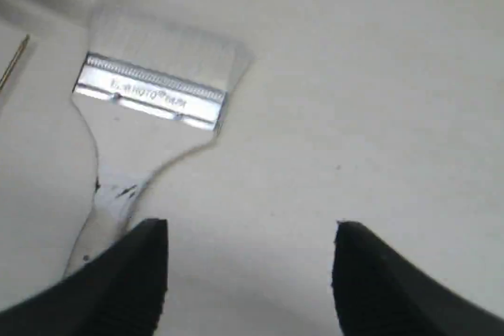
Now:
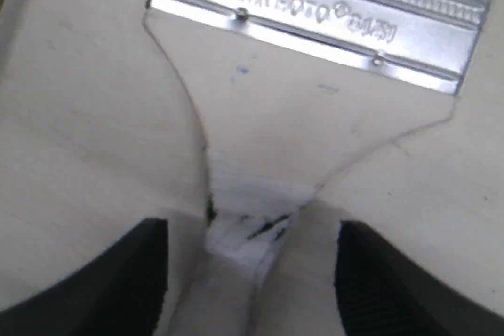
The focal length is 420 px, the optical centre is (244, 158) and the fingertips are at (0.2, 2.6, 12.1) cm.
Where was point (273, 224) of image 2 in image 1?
[128, 190]
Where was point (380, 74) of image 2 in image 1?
[179, 122]
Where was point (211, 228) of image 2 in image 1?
[97, 194]
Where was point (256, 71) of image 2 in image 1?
[123, 120]
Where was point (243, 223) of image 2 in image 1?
[113, 190]
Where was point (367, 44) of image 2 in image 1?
[173, 109]
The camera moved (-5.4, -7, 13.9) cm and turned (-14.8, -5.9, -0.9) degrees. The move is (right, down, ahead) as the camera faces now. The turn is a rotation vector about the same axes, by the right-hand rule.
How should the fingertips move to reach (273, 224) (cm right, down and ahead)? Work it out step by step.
In image 1: (128, 190)
Lens distortion: small
Without the rotation = (128, 190) rotated by (14.8, 5.9, 0.9) degrees = (173, 80)
Parallax in y = 80 - 224 = -144 px
Pixels from centre = 80 - 158 = -78 px
Depth = (focal length × move down - pixels from centre × move ahead) / parallax = (420 × (-7) - (-78) × 13.9) / (-144) = (-2940 - (-1084.2)) / (-144) = -1855.8 / (-144) = 12.9 cm
Right of the camera = (x - centre x) × depth / focal length = (273 - 244) × 12.9 / 420 = 0.9 cm
Down from the camera = (y - centre y) × depth / focal length = (224 - 158) × 12.9 / 420 = 2.0 cm
From the fingertips = (right, down, depth) - fingertips = (0.9, 2.0, 12.9) - (0.2, 2.6, 12.1) = (0.7, -0.6, 0.8) cm
Would closing now pinch that exact spot? maybe
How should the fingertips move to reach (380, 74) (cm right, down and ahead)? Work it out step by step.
In image 1: (179, 122)
Lens distortion: small
Without the rotation = (179, 122) rotated by (14.8, 5.9, 0.9) degrees = (222, 8)
Parallax in x = 222 - 380 = -158 px
Pixels from centre = 222 - 244 = -22 px
Depth = (focal length × move right - pixels from centre × move ahead) / parallax = (420 × (-5.4) - (-22) × 13.9) / (-158) = (-2268 - (-305.8)) / (-158) = -1962.2 / (-158) = 12.4 cm
Right of the camera = (x - centre x) × depth / focal length = (380 - 244) × 12.4 / 420 = 4.0 cm
Down from the camera = (y - centre y) × depth / focal length = (74 - 158) × 12.4 / 420 = -2.5 cm
From the fingertips = (right, down, depth) - fingertips = (4.0, -2.5, 12.4) - (0.2, 2.6, 12.1) = (3.8, -5.1, 0.3) cm
Would closing now pinch that exact spot? no
